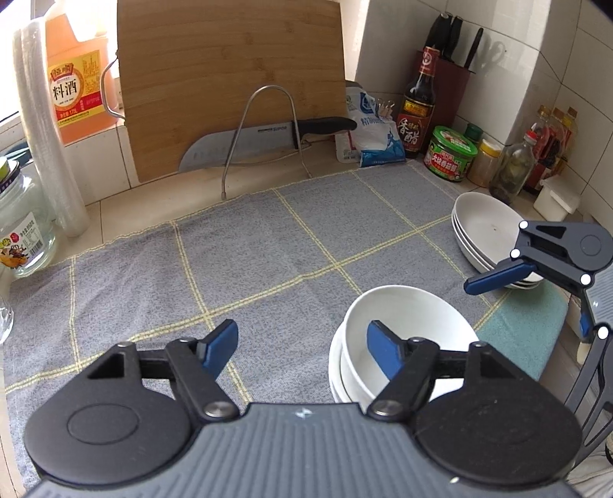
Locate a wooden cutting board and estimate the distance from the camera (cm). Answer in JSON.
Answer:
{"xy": [230, 88], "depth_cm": 32.3}

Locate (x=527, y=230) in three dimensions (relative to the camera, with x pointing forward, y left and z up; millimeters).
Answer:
(166, -169, 20)

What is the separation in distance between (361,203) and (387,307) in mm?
239

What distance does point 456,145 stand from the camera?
46.9cm

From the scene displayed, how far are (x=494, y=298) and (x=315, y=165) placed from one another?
13.96 inches

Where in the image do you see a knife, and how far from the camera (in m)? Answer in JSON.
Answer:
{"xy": [268, 138], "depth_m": 0.382}

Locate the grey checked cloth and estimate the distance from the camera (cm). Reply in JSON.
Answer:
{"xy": [268, 249], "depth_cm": 33.1}

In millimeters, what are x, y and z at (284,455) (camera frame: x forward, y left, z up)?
(43, 3, -36)

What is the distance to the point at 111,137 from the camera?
0.313m

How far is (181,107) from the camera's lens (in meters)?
0.296

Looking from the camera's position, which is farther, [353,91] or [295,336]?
[353,91]

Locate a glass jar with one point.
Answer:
(23, 226)

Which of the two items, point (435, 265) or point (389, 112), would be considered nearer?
point (435, 265)

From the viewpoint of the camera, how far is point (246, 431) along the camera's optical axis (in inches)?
1.98

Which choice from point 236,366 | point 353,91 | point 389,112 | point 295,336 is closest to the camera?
point 236,366

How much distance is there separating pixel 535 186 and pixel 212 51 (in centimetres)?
79.2

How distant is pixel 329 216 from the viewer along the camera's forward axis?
385mm

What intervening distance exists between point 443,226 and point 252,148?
12.21 inches

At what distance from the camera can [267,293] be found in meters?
0.292

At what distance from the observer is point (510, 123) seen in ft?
1.467

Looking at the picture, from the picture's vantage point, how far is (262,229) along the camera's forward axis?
0.352 metres
